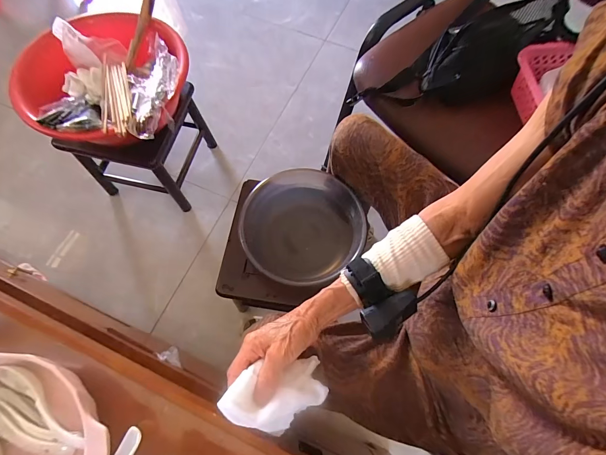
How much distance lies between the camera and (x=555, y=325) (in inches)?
8.88

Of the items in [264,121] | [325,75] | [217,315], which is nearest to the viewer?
[217,315]

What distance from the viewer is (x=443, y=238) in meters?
0.374

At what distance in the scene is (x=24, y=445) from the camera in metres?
0.315

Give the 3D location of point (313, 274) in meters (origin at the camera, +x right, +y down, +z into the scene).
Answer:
(0.022, 0.095, 0.620)

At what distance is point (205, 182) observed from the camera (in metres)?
1.010

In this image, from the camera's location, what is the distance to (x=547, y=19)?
20.72 inches

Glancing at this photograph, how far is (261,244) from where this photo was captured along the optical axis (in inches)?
24.15

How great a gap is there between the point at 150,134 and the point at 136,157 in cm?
17.5

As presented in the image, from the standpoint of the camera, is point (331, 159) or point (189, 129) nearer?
point (331, 159)

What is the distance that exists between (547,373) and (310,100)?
1.140 metres

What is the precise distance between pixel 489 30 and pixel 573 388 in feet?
1.874

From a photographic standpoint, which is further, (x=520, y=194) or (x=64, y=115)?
(x=64, y=115)

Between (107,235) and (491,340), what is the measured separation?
1.037 metres

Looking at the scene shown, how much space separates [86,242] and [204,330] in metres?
0.468

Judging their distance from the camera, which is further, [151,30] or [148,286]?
[148,286]

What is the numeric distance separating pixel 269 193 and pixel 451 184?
0.343 metres

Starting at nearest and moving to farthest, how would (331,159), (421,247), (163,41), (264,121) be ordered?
(421,247)
(331,159)
(163,41)
(264,121)

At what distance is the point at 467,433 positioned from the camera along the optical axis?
15.01 inches

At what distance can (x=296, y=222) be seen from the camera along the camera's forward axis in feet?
2.118

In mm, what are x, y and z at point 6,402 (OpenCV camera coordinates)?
(-312, 184, 325)

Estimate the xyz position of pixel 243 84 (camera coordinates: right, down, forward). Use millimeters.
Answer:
(-224, -532, 1151)

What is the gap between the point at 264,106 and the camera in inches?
45.28
